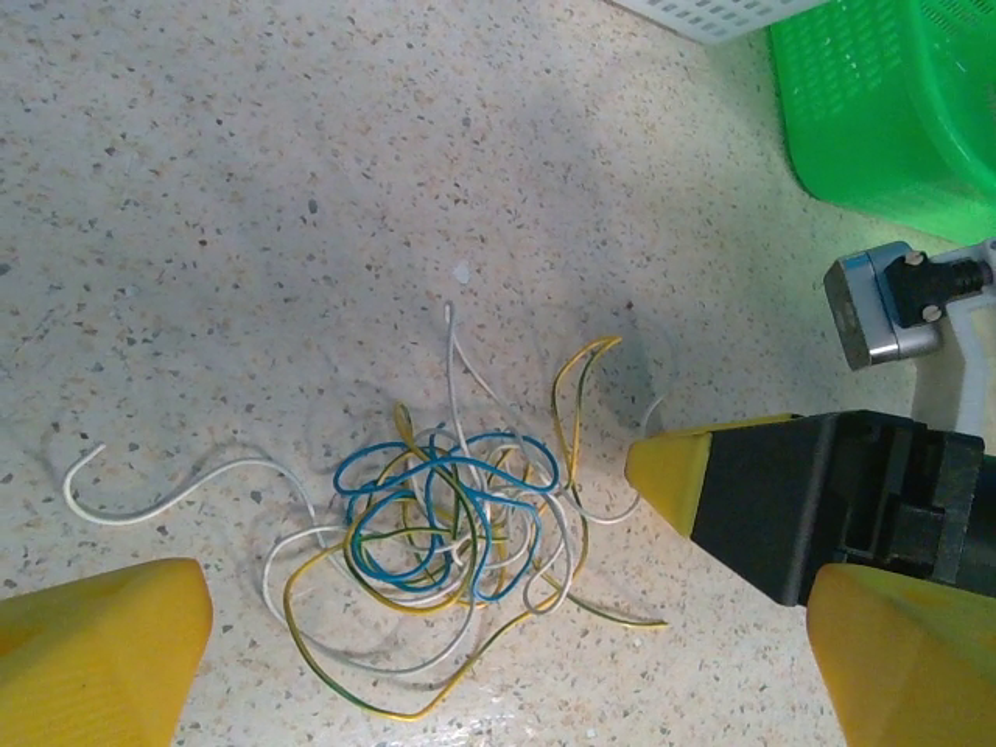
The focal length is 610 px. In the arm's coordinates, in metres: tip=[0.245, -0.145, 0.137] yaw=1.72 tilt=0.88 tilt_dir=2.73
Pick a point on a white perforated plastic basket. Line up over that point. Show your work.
White perforated plastic basket: at (710, 22)
Going straight down, the gripper lands at: (298, 555)
Error right in the image ≈ 0.192 m
Error up in the image ≈ 0.281 m
Image right, in the arm's axes = (cos(yaw), sin(yaw)) = (cos(1.72), sin(1.72)) = (-0.149, 0.989)
Image up, in the arm's axes = (-sin(yaw), cos(yaw)) = (-0.989, -0.149)
Move = error right × image right + error up × image up = 0.192 × (-0.149, 0.989) + 0.281 × (-0.989, -0.149) = (-0.307, 0.148) m
New position = tip + move = (0.245, -0.145) + (-0.307, 0.148) = (-0.062, 0.003) m
Length of the move = √((-0.307)² + 0.148²) = 0.341 m
Lined up already (within 0.02 m)? 0.341 ≥ 0.02, so no
